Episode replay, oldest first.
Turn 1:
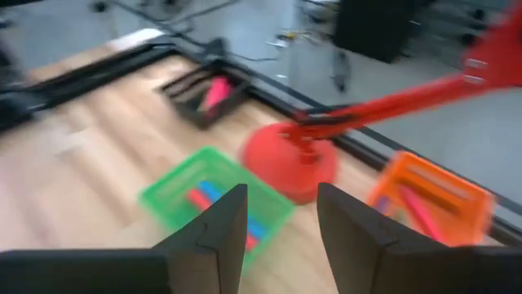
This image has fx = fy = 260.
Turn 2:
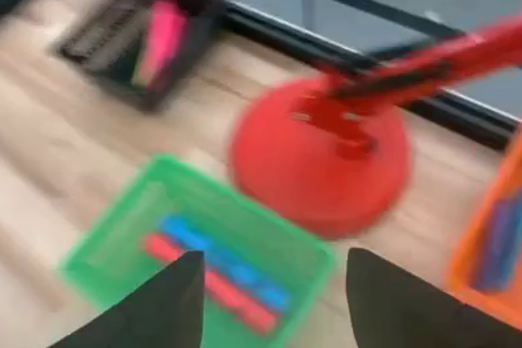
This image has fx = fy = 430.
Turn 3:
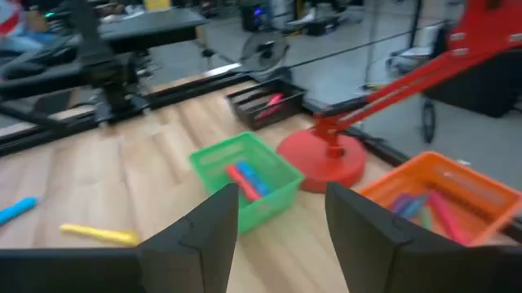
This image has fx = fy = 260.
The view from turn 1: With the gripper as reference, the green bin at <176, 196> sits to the left.
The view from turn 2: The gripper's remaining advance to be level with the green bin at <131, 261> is 8.0 in.
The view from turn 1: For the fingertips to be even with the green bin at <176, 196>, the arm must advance 8.6 in.
